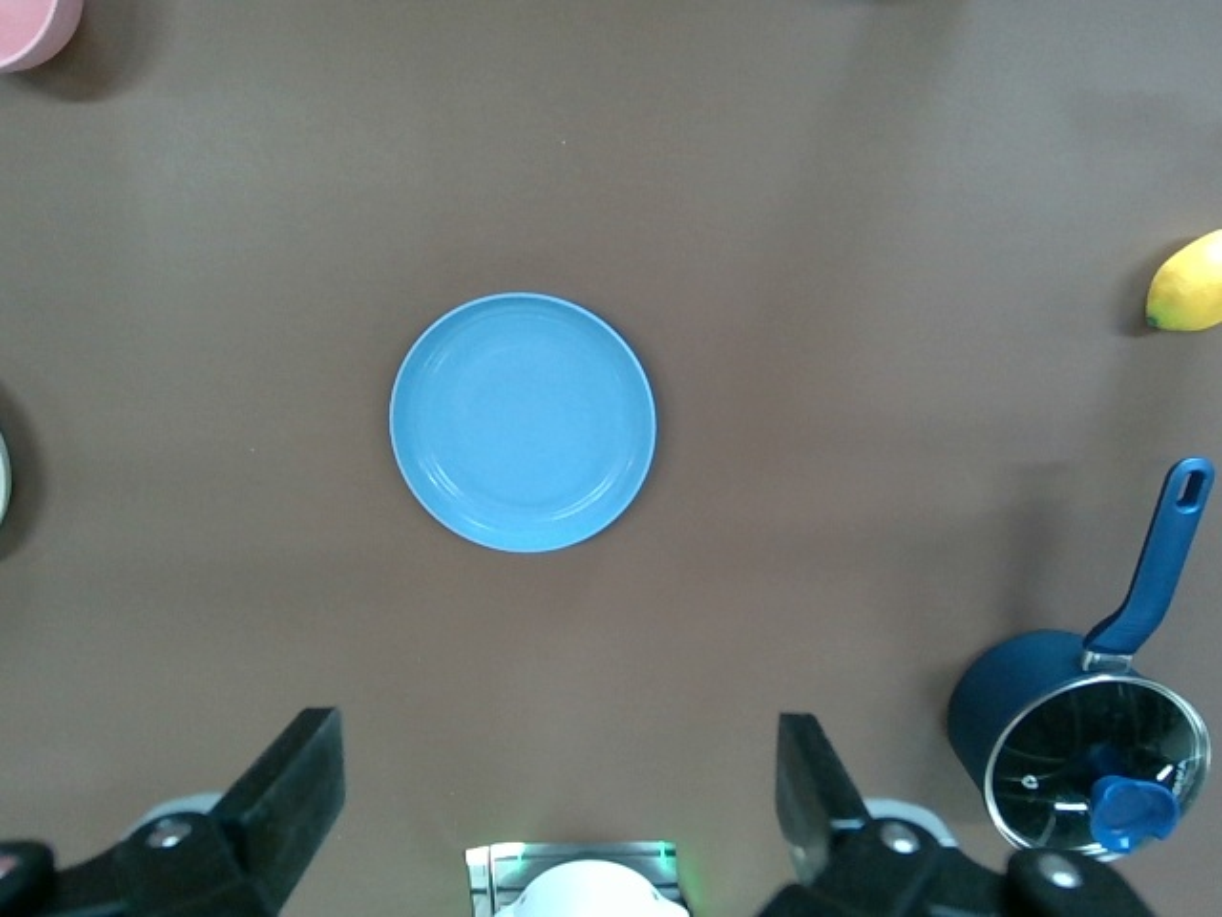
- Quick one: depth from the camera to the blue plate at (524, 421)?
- The blue plate at (524, 421) sits about 22.3 in away.
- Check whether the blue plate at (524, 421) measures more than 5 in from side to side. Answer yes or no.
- yes
